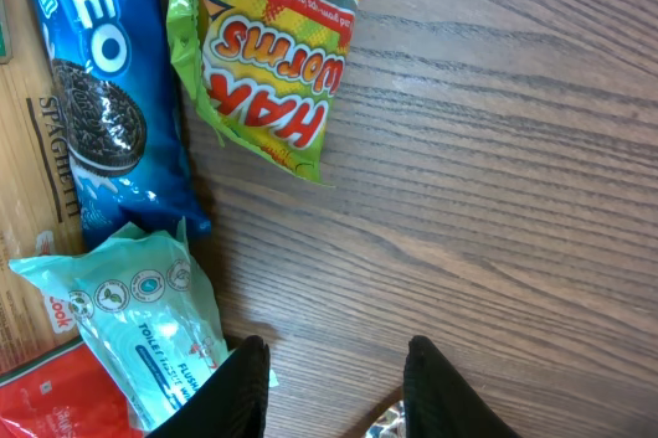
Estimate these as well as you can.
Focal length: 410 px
The Oreo pack seen at (102, 29) doesn't move. Which direction in the frame, up or down, does the teal wipes pack seen at (135, 287) have to travel to reach it?
1: up
2: down
Answer: 1
Which direction must the teal wipes pack seen at (135, 287) be moved, horizontally, to be centred in the photograph?
1: left
2: right
Answer: 2
Which way, right or left, should the Oreo pack seen at (102, 29) be shifted to be centred horizontally in the image?
1: left
2: right
Answer: 2
Would the gripper fingertips undershoot the teal wipes pack seen at (135, 287) given a forward move of 150mm?
1: No
2: Yes
Answer: 1
